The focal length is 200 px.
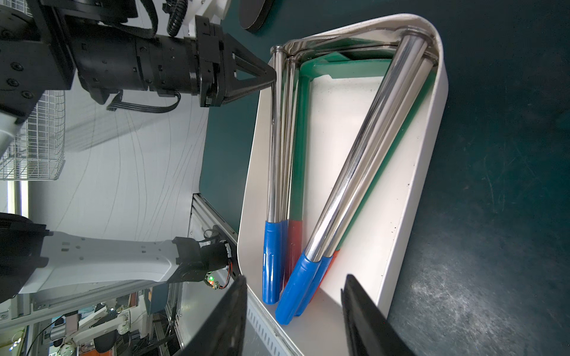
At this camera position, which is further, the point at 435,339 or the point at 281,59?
the point at 281,59

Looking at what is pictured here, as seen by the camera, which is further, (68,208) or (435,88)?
(68,208)

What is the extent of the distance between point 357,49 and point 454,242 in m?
0.22

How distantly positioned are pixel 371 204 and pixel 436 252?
8.2 cm

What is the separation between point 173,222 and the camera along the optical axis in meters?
0.70

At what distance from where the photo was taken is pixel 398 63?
184 mm

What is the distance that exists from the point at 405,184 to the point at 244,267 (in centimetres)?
29.3

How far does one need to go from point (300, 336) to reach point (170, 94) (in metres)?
0.32

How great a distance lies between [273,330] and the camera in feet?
1.29

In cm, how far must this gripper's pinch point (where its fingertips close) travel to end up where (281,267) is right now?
23.9

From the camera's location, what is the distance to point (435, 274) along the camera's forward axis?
22.0 centimetres

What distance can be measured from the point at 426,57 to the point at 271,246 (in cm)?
28.6

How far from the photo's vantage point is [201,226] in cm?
65.9

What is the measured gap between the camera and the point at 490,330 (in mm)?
189

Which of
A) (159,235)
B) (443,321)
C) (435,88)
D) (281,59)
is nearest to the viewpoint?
(435,88)

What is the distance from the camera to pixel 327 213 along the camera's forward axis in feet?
0.76

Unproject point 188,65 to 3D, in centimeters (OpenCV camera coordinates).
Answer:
(-10.6, -10.9, 21.2)

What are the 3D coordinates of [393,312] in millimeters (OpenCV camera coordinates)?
(131, 159, 248)

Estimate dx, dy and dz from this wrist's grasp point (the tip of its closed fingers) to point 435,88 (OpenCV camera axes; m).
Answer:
(0.120, -0.117, 0.068)

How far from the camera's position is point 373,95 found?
0.27 meters

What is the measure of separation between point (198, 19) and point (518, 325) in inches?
16.12

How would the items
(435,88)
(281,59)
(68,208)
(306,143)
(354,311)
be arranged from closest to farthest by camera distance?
1. (354,311)
2. (435,88)
3. (281,59)
4. (306,143)
5. (68,208)

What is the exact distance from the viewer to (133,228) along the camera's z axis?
63.0 cm

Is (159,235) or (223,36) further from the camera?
(159,235)

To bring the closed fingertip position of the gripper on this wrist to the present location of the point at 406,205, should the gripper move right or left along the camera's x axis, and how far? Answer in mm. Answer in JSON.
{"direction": "right", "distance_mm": 104}

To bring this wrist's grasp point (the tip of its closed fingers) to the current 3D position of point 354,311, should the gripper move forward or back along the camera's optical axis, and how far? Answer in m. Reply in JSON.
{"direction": "back", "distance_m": 0.019}

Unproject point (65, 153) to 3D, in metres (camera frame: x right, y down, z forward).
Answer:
(-0.552, -0.051, 0.495)
